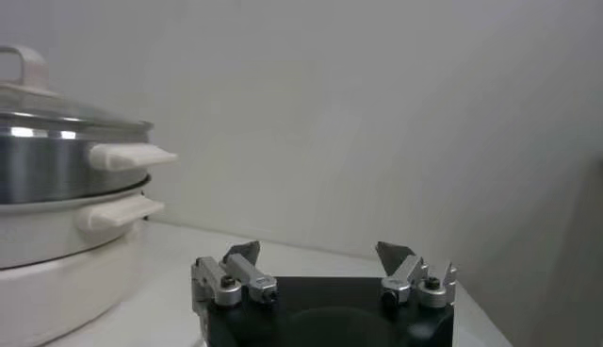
Determine the length of the handle seen at (99, 217). Report lengths in mm. Roughly is fine.
87 mm

Estimate depth: the handle seen at (99, 217). Report lengths in mm. Roughly is fine.
290 mm

